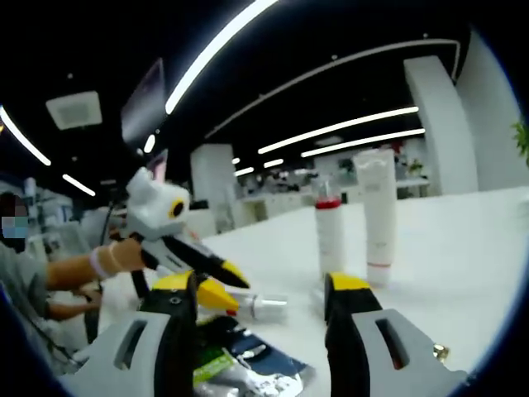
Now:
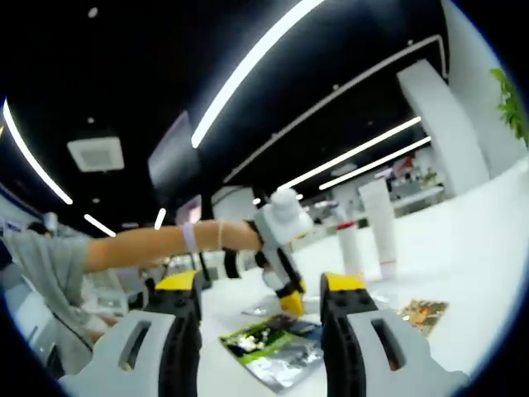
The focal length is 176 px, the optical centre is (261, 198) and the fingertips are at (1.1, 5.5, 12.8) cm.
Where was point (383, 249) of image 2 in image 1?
[376, 243]
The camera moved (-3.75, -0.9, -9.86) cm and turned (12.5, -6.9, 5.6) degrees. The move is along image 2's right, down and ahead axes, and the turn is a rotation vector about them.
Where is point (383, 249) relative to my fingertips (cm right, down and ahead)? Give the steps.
Same point in image 1: (376, 243)
Lens distortion: too large to triangulate
Depth ≈ 25.6 cm
Right of the camera ≈ 22.2 cm
Down from the camera ≈ 9.3 cm
From the fingertips = (right, down, depth) - fingertips = (22.2, 9.3, 25.6) - (1.1, 5.5, 12.8) = (21.1, 3.8, 12.8) cm
Between the fingers? no
